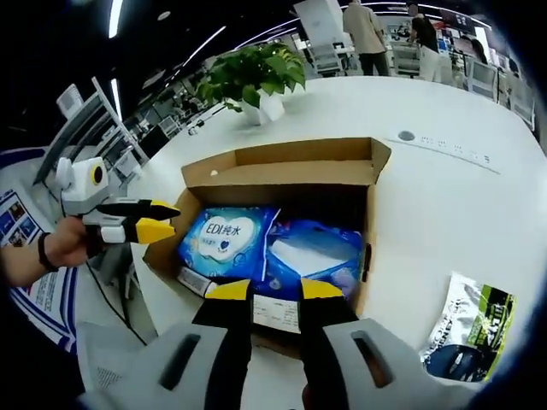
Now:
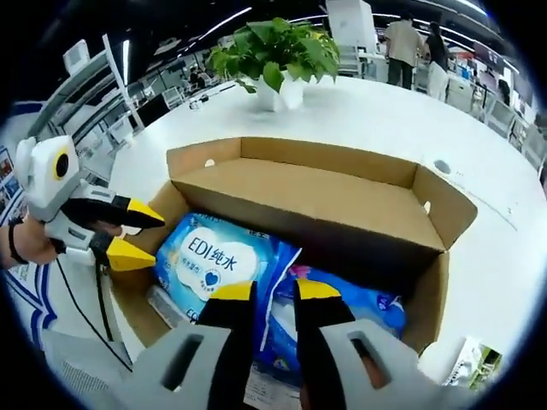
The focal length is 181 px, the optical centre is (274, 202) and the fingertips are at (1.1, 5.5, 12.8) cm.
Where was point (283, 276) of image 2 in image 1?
[272, 225]
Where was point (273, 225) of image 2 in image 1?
[262, 199]
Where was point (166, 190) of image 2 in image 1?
[184, 196]
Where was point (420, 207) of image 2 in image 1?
[371, 168]
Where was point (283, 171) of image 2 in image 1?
[270, 167]
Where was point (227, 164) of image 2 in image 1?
[227, 171]
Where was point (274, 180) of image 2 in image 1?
[260, 173]
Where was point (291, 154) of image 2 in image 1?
[275, 154]
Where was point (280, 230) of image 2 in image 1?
[267, 200]
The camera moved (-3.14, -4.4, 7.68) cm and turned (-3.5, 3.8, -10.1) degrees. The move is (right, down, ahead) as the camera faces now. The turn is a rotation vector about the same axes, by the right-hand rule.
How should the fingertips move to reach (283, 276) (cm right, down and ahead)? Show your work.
Same point in image 1: (272, 225)
Lens distortion: small
With the camera's turn undone = (272, 225) rotated by (3.5, -3.8, 10.1) degrees = (257, 212)
Disparity in y = 212 − 276 = -64 px
Pixels from centre = 212 − 202 = 10 px
Depth = (focal length × move down − pixels from centre × move ahead) ÷ disparity = (181 × (-4.4) − 10 × 7.68) ÷ (-64) = (-796.4 − 76.8) ÷ (-64) = -873.2 ÷ (-64) = 13.6 cm
Right of the camera ≈ 0.8 cm
Down from the camera ≈ 5.9 cm
Offset = (right, down, depth) − fingertips = (0.8, 5.9, 13.6) − (1.1, 5.5, 12.8) = (-0.3, 0.4, 0.8) cm
Between the fingers? maybe
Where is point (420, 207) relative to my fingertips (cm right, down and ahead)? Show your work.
Same point in image 1: (371, 168)
Lens distortion: too large to triangulate
Depth by eye ≈ 14.6 cm
Right of the camera ≈ 15.5 cm
Down from the camera ≈ 0.5 cm
Offset = (right, down, depth) − fingertips = (15.5, 0.5, 14.6) − (1.1, 5.5, 12.8) = (14.4, -5.0, 1.8) cm
Between the fingers? no
